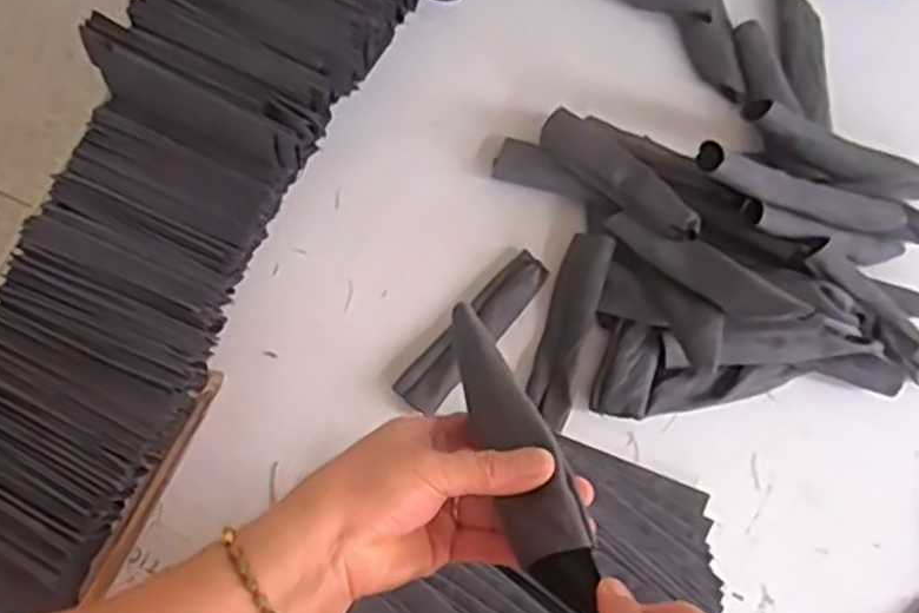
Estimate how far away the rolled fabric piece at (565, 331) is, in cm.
65.9
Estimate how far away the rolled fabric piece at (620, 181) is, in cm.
66.0
